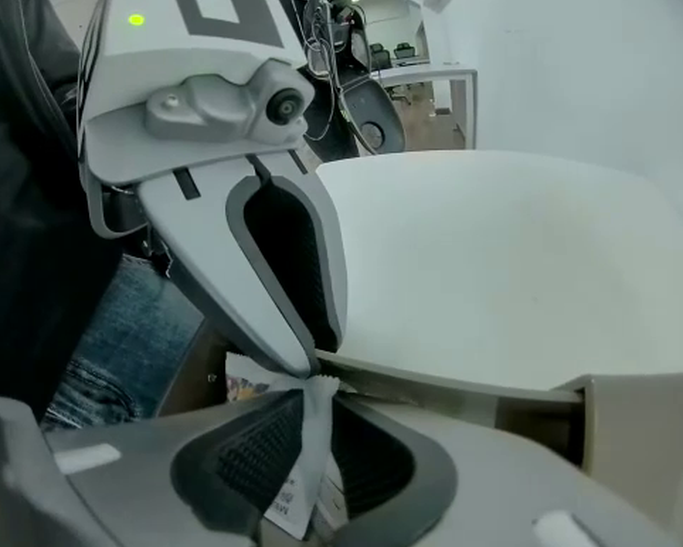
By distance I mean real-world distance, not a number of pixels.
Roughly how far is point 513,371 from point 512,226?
14.0 centimetres

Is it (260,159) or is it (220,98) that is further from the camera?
(260,159)

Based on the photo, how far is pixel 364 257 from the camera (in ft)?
0.679

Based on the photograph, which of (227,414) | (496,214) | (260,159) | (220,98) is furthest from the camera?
(496,214)

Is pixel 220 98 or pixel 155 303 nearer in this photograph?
pixel 220 98

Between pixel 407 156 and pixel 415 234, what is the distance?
0.176 meters

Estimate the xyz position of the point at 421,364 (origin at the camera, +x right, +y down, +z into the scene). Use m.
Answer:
(0.055, 0.061, 0.134)

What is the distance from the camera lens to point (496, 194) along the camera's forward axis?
212mm

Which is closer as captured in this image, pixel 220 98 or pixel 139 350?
pixel 220 98

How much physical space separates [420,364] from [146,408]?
20.5cm

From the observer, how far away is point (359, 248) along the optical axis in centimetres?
21.6

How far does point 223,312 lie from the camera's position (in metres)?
0.084

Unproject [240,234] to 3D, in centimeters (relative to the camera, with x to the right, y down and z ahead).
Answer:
(-4.6, -1.8, 9.2)

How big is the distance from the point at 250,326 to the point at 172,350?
12.1 cm

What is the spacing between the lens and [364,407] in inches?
2.80

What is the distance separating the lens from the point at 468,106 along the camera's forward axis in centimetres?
131.6

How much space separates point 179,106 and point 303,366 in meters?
0.131

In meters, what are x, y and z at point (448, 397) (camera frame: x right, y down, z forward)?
(0.047, 0.053, 0.080)

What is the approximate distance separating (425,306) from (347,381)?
0.089 meters

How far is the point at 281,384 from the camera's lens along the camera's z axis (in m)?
0.105

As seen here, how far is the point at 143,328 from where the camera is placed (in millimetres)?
123

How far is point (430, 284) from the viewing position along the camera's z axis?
17.0cm

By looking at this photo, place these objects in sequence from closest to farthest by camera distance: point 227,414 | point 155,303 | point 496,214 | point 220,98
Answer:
1. point 227,414
2. point 220,98
3. point 155,303
4. point 496,214
